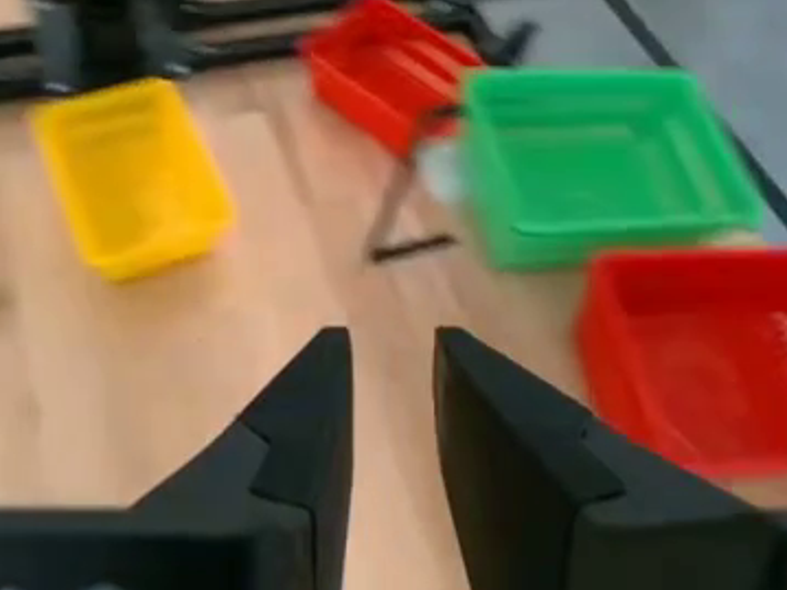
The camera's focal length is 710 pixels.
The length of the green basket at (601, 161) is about 179 millimetres.
